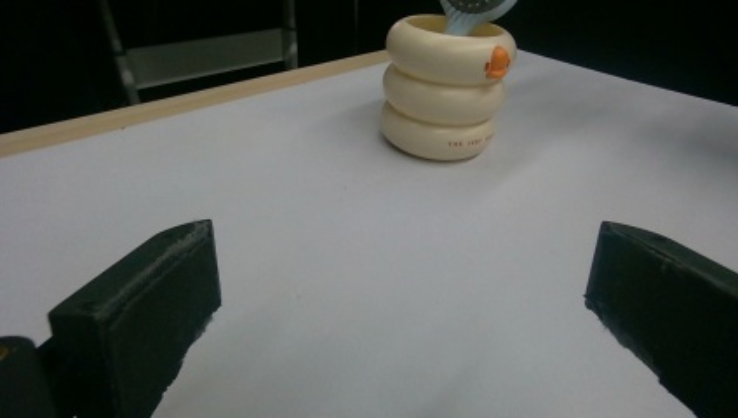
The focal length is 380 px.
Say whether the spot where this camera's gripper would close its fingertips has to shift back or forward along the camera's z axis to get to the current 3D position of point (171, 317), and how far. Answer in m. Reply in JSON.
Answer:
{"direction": "back", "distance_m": 0.046}

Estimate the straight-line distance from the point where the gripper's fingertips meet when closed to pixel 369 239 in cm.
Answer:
13.2

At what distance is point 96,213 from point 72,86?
1234mm

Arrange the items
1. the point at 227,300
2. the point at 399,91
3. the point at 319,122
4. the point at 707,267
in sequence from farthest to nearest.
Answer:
1. the point at 319,122
2. the point at 399,91
3. the point at 227,300
4. the point at 707,267

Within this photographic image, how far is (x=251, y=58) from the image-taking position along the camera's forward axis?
1793 mm

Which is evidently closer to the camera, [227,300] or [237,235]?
[227,300]

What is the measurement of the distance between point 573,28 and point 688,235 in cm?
57.2

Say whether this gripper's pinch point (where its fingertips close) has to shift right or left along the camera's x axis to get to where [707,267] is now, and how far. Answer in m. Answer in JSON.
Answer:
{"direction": "right", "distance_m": 0.049}

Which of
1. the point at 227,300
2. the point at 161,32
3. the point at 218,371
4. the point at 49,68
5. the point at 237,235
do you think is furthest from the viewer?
the point at 161,32

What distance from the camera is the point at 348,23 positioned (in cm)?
226.8

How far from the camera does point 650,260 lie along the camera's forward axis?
72 millimetres

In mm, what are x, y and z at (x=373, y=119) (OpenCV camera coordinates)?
(5, -91, 386)

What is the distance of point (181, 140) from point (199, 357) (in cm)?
21.8

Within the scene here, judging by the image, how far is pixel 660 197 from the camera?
310mm

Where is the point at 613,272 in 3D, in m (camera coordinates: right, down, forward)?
(0.052, 0.013, 0.080)

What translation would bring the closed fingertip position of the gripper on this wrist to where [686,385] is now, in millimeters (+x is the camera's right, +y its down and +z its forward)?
(47, 24, -47)

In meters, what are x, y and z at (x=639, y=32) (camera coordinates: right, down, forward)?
(0.449, -0.293, 0.621)

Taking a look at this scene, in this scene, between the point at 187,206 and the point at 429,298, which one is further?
the point at 187,206

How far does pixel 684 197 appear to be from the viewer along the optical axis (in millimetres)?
313

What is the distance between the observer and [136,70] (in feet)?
4.80

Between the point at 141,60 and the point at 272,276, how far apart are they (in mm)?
1621

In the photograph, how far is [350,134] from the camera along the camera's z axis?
0.35 m

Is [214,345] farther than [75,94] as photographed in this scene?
No

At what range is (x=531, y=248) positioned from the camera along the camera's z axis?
249mm

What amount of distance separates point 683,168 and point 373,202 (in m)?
0.31

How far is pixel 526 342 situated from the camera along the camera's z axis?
191 mm

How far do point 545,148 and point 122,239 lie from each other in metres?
0.36
